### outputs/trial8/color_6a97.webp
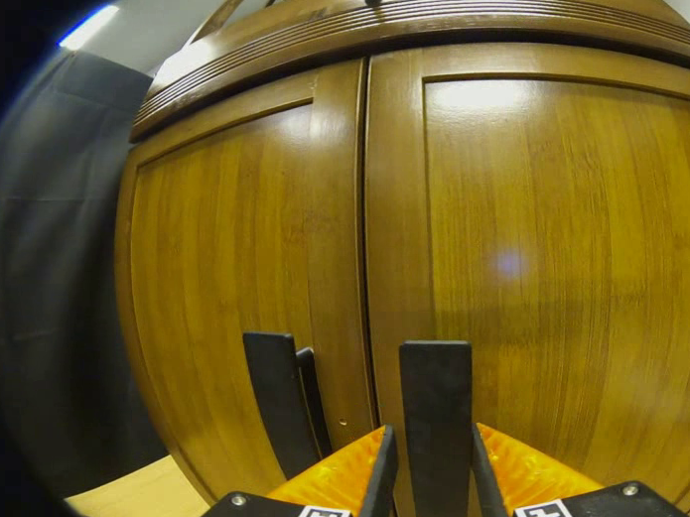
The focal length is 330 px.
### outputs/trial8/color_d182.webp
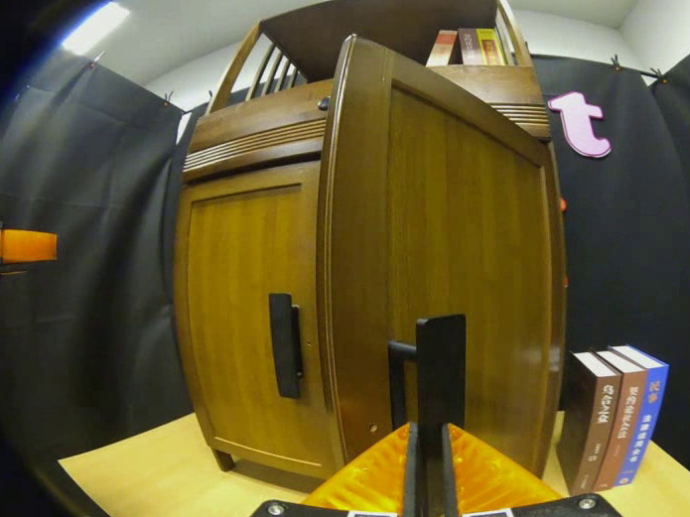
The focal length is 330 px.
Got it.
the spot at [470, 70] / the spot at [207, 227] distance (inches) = 18.8
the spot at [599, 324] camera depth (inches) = 26.5
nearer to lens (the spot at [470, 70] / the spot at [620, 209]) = spot at [470, 70]
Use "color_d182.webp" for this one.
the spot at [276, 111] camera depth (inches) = 17.9
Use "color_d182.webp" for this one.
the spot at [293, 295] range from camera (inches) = 16.7
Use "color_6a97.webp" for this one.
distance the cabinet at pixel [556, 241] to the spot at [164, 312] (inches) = 11.8
